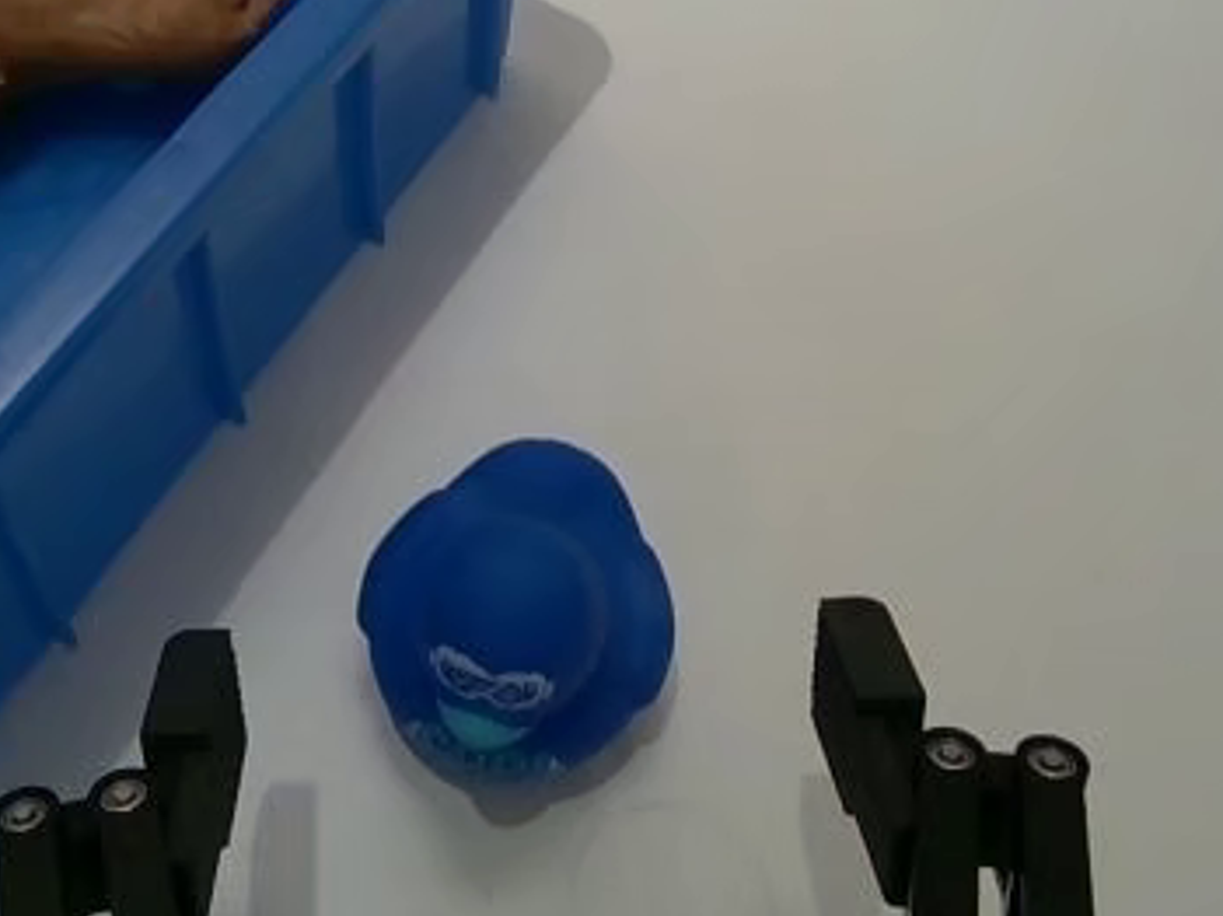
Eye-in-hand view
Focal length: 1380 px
The small blue hat-shaped toy measures 4.6cm across.
